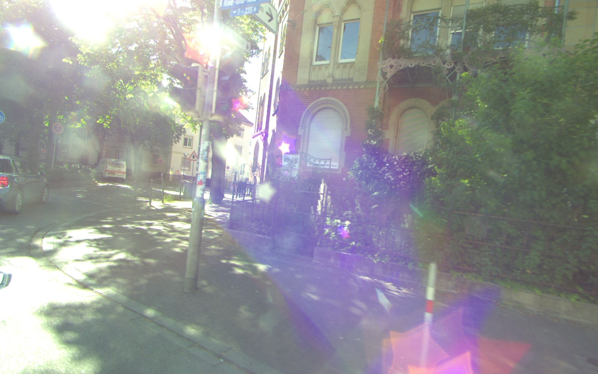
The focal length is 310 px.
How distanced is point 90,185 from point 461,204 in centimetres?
2394

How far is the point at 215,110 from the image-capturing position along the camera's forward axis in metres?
3.78

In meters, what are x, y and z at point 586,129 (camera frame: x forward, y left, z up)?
(4.15, -3.86, 0.86)

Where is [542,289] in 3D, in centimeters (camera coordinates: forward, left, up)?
(438, -345, -129)

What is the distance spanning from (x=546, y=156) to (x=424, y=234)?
199 cm

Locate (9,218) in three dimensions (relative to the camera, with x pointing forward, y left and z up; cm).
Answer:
(763, 721, -54)

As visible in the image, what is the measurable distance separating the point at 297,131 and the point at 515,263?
30.3ft

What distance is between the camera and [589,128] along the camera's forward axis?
4083 mm

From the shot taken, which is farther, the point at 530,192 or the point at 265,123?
the point at 265,123

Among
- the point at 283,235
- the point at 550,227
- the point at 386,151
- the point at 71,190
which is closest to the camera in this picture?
the point at 550,227

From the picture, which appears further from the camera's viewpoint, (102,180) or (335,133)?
(102,180)

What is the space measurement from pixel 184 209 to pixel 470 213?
10.5m

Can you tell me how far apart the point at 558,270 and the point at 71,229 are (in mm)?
9395

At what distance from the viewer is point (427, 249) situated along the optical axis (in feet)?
17.3

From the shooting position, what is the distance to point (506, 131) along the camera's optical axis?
15.5 feet

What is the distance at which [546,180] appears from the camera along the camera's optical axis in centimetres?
447

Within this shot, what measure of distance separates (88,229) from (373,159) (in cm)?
746

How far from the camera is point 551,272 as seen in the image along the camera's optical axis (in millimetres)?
4475

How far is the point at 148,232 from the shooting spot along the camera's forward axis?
7.43m

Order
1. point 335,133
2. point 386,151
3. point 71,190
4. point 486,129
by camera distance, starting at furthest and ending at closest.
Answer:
point 71,190 > point 335,133 > point 386,151 > point 486,129

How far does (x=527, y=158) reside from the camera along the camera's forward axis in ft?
14.1

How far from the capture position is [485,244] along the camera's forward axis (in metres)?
5.12

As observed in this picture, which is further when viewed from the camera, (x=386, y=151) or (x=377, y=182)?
(x=386, y=151)
